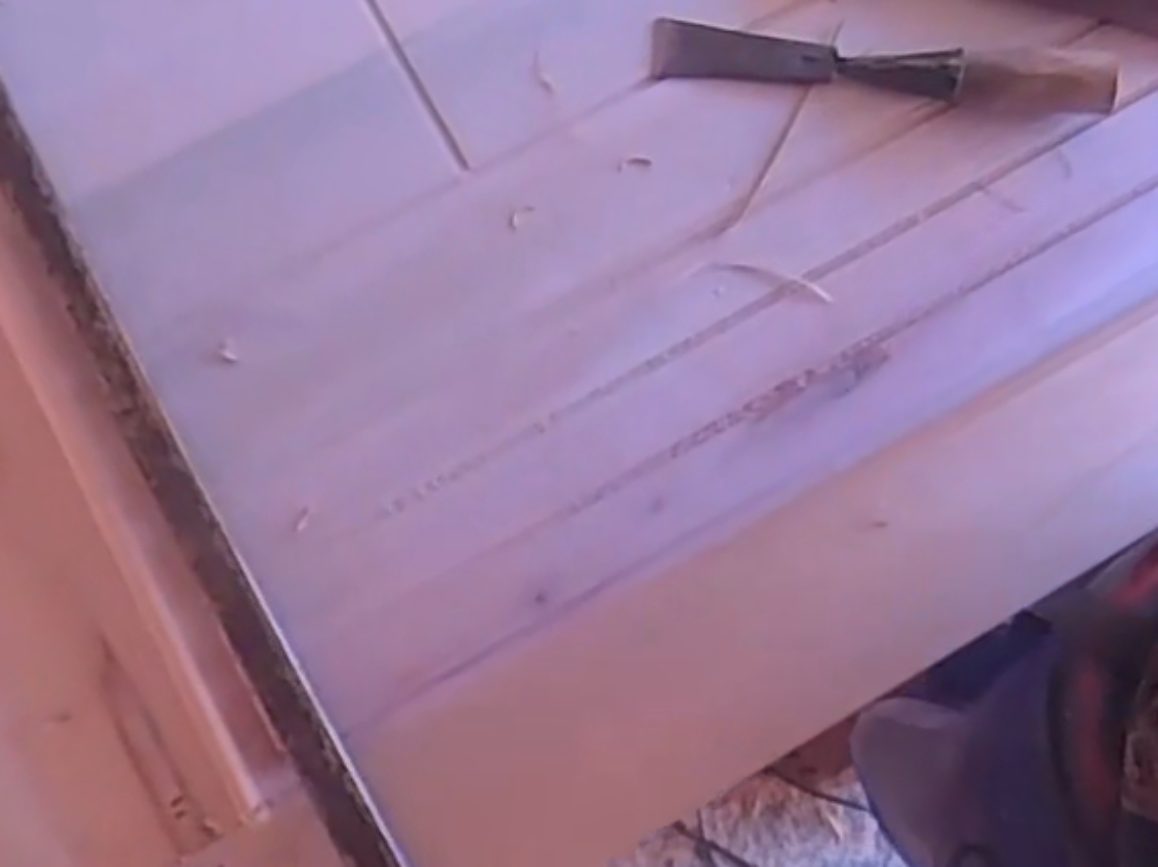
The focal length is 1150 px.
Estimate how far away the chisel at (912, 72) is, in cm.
71.4
